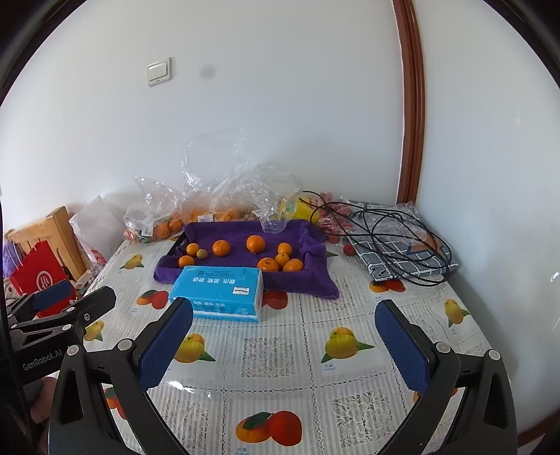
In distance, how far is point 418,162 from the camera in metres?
0.579

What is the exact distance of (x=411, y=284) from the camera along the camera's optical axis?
0.393m

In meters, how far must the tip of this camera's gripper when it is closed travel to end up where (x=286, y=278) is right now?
0.265

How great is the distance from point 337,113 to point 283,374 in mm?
661

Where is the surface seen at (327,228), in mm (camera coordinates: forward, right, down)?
(541, 110, -25)

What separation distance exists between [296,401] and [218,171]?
49.6 cm

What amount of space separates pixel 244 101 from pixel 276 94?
9.3cm

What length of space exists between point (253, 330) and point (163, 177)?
587 millimetres

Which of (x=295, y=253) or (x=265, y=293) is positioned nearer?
(x=265, y=293)

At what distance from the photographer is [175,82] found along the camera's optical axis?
465mm

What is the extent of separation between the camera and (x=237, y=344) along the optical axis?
0.306m

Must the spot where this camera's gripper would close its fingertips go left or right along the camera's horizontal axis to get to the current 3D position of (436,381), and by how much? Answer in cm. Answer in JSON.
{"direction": "right", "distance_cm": 5.0}

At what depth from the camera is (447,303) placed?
32.8 cm

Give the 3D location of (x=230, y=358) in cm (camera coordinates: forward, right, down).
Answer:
(28.1, -8.1, 18.1)

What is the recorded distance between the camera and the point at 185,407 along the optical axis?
0.205m

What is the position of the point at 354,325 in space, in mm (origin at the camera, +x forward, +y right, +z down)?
(326, 117, 146)

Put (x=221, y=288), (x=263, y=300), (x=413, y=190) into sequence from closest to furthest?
1. (x=221, y=288)
2. (x=263, y=300)
3. (x=413, y=190)

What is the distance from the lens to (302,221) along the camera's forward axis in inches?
21.89

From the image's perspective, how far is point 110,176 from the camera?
1.959ft

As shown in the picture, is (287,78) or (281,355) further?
(287,78)

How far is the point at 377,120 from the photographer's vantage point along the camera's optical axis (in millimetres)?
567

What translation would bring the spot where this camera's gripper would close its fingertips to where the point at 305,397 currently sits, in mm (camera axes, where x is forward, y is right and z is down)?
(98, 27, 174)

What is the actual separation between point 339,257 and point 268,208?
197 millimetres

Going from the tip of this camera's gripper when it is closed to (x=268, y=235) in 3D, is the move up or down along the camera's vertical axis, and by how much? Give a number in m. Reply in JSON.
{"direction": "up", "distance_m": 0.045}

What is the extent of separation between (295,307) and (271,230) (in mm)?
214

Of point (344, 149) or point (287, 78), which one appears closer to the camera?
point (287, 78)

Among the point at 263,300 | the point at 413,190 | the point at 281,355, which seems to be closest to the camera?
the point at 281,355
